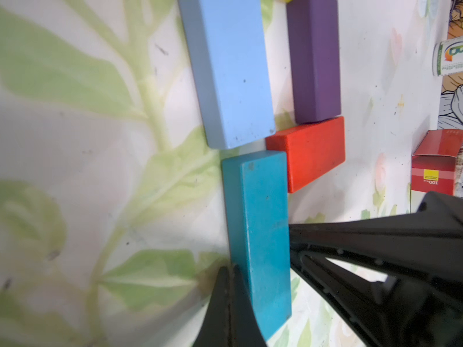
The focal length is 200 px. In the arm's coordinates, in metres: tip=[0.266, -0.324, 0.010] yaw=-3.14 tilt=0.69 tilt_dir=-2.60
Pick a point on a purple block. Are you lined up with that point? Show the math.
Purple block: at (313, 34)
Going straight down, the gripper lands at: (226, 272)
Offset right in the picture: about 0.047 m
Offset up in the picture: about 0.114 m
Picture right, in the arm's axes = (cos(yaw), sin(yaw)) = (cos(-3.14), sin(-3.14)) = (-1.000, -0.002)
Picture up, in the arm's axes = (-sin(yaw), cos(yaw)) = (0.002, -1.000)
Move = offset right * picture right + offset up * picture up = 0.047 * (-1.000, -0.002) + 0.114 * (0.002, -1.000) = (-0.047, -0.114) m
Goal = tip + move = (0.266, -0.324) + (-0.047, -0.114) = (0.219, -0.438) m
Length of the move = sqrt((-0.047)^2 + (-0.114)^2) = 0.123 m
Lined up (within 0.02 m)? 0.123 >= 0.02, so no
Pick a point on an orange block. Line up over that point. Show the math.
Orange block: at (311, 143)
Going straight down, the gripper lands at: (226, 272)
Offset right in the picture: about 0.048 m
Offset up in the picture: about 0.061 m
Picture right, in the arm's axes = (cos(yaw), sin(yaw)) = (cos(-3.14), sin(-3.14)) = (-1.000, -0.002)
Picture up, in the arm's axes = (-sin(yaw), cos(yaw)) = (0.002, -1.000)
Move = offset right * picture right + offset up * picture up = 0.048 * (-1.000, -0.002) + 0.061 * (0.002, -1.000) = (-0.048, -0.061) m
Goal = tip + move = (0.266, -0.324) + (-0.048, -0.061) = (0.218, -0.385) m
Length of the move = sqrt((-0.048)^2 + (-0.061)^2) = 0.078 m
Lined up to begin with (within 0.02 m)? 0.078 >= 0.02, so no
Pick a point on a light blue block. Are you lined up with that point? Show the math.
Light blue block: at (223, 24)
Going straight down, the gripper lands at: (226, 272)
Offset right in the picture: about -0.009 m
Offset up in the picture: about 0.101 m
Picture right, in the arm's axes = (cos(yaw), sin(yaw)) = (cos(-3.14), sin(-3.14)) = (-1.000, -0.002)
Picture up, in the arm's axes = (-sin(yaw), cos(yaw)) = (0.002, -1.000)
Move = offset right * picture right + offset up * picture up = -0.009 * (-1.000, -0.002) + 0.101 * (0.002, -1.000) = (0.009, -0.101) m
Goal = tip + move = (0.266, -0.324) + (0.009, -0.101) = (0.275, -0.425) m
Length of the move = sqrt(0.009^2 + (-0.101)^2) = 0.101 m
Lined up (within 0.02 m)? 0.101 >= 0.02, so no
